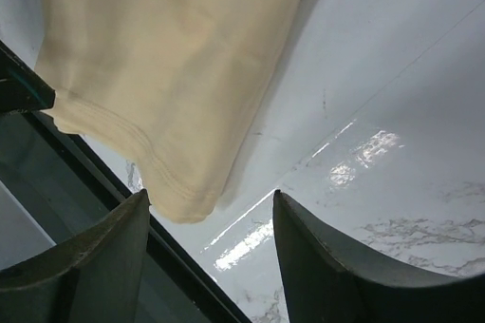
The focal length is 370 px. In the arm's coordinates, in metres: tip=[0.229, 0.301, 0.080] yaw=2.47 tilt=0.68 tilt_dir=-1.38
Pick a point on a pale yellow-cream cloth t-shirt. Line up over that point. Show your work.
Pale yellow-cream cloth t-shirt: at (169, 15)
Going straight down, the gripper lands at: (277, 141)
Gap right in the picture: about -0.060 m
Gap up in the picture: about 0.063 m
Picture right, in the arm's axes = (cos(yaw), sin(yaw)) = (cos(2.47), sin(2.47)) = (-0.783, 0.622)
Picture up, in the arm's axes = (-sin(yaw), cos(yaw)) = (-0.622, -0.783)
Move = gap right * picture right + gap up * picture up = -0.060 * (-0.783, 0.622) + 0.063 * (-0.622, -0.783) = (0.008, -0.087) m
New position = tip + move = (0.229, 0.301) + (0.008, -0.087) = (0.237, 0.214) m
Distance to move = sqrt(0.008^2 + (-0.087)^2) = 0.087 m
Lined up before the move (within 0.02 m)? 0.087 >= 0.02, so no
